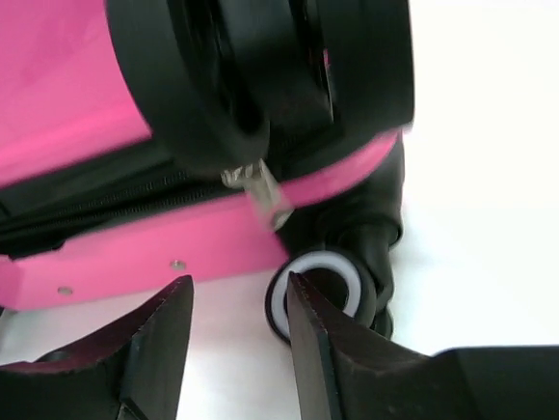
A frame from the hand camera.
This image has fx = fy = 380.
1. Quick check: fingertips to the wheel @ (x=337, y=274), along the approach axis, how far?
Approx. 0.016 m.
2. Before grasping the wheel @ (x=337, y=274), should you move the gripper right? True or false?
True.
